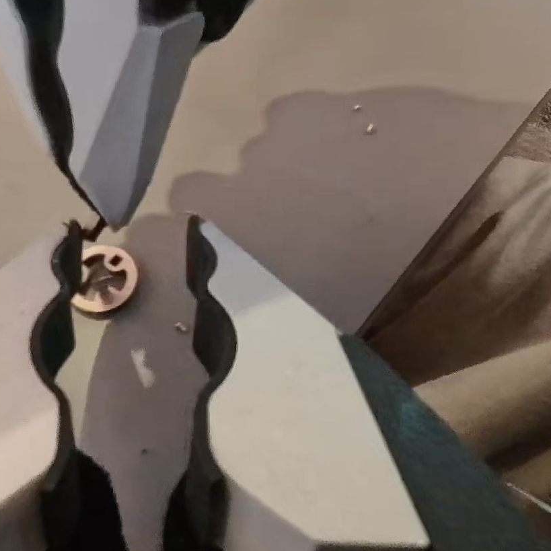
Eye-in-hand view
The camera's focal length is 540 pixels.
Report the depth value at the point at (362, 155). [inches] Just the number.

8.2

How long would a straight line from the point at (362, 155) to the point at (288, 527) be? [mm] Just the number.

161

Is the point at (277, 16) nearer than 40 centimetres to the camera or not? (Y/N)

Y

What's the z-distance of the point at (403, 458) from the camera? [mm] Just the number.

80

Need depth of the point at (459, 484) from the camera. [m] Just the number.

0.078

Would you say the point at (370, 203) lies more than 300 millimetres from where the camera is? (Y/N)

N

